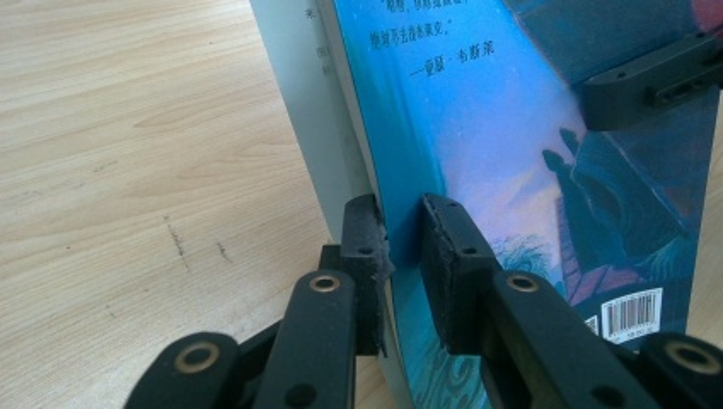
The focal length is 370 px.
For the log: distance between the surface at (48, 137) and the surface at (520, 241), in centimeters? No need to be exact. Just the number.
30
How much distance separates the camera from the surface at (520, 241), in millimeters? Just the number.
153
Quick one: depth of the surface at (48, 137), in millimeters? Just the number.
244
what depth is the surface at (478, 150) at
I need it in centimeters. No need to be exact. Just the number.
13
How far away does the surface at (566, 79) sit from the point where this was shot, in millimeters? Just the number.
139
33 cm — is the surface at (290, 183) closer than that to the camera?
Yes
